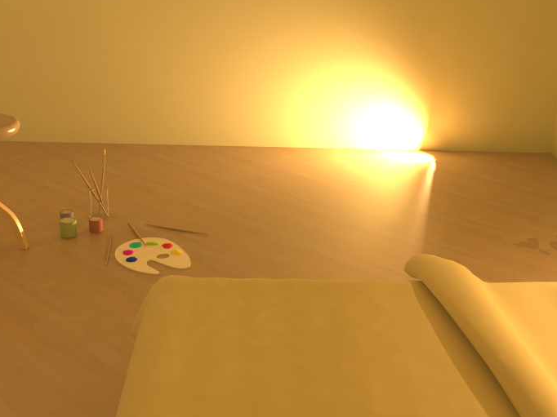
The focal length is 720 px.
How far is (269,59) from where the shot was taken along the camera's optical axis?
455 cm

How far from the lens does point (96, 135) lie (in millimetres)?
4670

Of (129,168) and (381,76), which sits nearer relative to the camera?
(129,168)

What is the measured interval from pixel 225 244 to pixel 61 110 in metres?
1.95

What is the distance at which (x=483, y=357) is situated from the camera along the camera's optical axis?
5.17 feet

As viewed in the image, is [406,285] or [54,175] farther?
[54,175]

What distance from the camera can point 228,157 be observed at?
450 centimetres

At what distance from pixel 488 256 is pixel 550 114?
197cm

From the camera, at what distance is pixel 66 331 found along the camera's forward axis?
248 centimetres

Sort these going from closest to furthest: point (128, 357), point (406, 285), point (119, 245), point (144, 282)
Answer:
point (406, 285) → point (128, 357) → point (144, 282) → point (119, 245)

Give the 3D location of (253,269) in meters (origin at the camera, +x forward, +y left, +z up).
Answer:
(3.00, 0.10, -0.25)

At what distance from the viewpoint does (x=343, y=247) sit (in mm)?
3254

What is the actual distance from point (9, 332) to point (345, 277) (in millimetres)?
1300

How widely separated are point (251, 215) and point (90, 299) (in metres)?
1.09

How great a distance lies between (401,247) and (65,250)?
1476 mm

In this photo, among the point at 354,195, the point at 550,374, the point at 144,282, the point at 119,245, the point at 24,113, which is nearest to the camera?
the point at 550,374

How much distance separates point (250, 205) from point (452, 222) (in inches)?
40.0

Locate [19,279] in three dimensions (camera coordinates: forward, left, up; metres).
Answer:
(2.83, 1.01, -0.28)

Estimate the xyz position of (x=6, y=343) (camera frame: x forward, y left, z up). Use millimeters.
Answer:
(2401, 898, -445)

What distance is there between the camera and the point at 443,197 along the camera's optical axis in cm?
395

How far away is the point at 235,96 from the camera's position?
463 cm

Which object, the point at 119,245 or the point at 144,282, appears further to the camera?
the point at 119,245

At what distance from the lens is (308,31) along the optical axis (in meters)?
4.51
